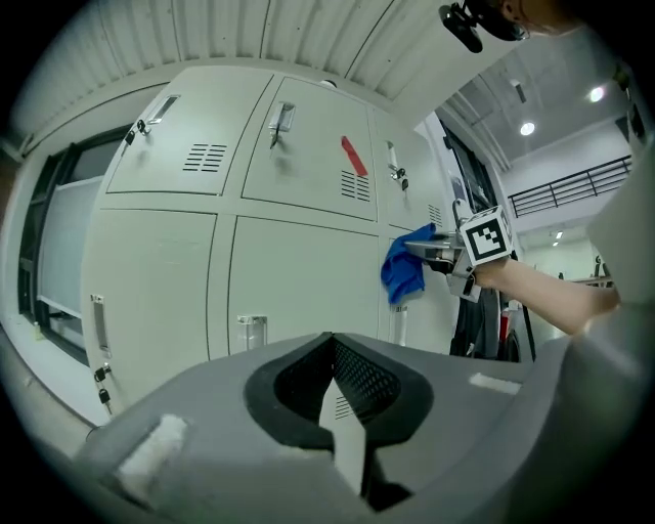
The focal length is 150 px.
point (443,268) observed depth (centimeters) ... 27.2
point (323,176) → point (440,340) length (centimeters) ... 52.1
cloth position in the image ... (404,269)
